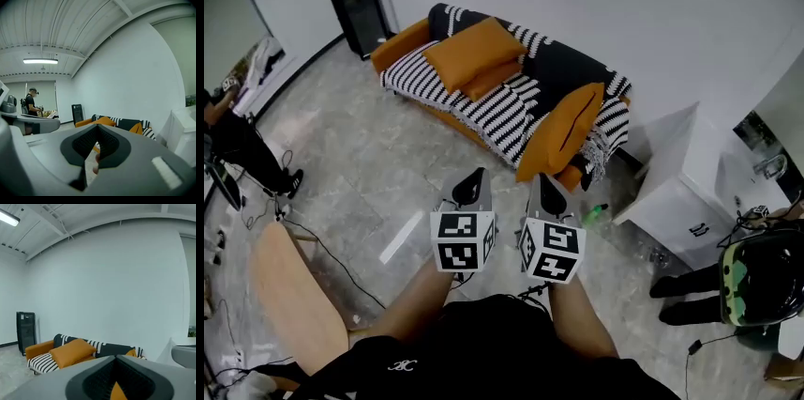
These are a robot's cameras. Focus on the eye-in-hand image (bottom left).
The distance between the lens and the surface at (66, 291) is 1.59 m.
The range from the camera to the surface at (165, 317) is 0.88 m.
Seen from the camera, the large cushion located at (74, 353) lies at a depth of 0.95 m.
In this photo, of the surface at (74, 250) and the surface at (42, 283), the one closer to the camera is the surface at (74, 250).
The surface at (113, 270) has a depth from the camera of 1.24 m.
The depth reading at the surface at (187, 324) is 0.73 m.
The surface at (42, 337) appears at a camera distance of 1.85 m.
